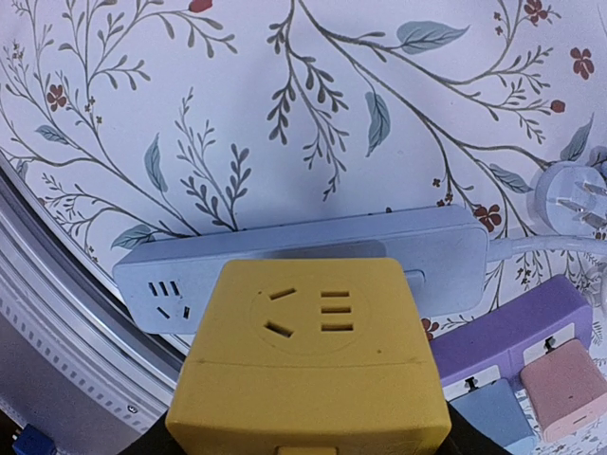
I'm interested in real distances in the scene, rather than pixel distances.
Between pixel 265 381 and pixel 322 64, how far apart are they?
0.115 meters

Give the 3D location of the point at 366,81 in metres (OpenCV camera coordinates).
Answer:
(0.025, -0.059, 0.122)

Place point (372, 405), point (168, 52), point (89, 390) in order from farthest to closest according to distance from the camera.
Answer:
point (89, 390), point (168, 52), point (372, 405)

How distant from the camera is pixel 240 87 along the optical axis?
0.415 ft

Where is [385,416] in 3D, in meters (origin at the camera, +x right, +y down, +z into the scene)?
(0.016, 0.037, 0.054)

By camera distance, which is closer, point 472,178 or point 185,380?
point 185,380

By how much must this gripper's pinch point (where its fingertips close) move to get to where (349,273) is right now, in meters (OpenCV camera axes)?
(0.012, -0.038, 0.002)

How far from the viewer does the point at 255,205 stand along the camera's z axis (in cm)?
14.8

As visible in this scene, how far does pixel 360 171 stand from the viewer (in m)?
0.137

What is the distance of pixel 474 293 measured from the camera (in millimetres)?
127

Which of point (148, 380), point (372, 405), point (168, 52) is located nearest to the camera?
point (372, 405)

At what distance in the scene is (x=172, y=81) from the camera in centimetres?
12.7

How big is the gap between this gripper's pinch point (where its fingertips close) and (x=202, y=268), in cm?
6.8

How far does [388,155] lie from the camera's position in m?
0.134

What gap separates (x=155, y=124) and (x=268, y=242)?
0.077 meters

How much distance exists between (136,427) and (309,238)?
29.1 centimetres

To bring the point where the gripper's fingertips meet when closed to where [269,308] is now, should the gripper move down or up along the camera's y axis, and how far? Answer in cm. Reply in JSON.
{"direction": "up", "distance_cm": 3.1}

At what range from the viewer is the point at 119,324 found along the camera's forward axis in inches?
7.91

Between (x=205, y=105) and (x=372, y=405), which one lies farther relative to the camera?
(x=205, y=105)

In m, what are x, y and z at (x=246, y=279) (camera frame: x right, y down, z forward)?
(-0.017, 0.016, 0.094)

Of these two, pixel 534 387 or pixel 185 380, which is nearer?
pixel 185 380

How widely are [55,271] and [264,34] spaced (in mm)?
206

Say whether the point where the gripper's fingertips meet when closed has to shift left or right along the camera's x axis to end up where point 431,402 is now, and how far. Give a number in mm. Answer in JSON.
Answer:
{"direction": "right", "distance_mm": 25}

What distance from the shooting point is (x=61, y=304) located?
194 mm

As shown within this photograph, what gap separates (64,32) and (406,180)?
0.190m

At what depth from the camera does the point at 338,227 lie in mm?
138

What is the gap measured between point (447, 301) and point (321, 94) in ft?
0.338
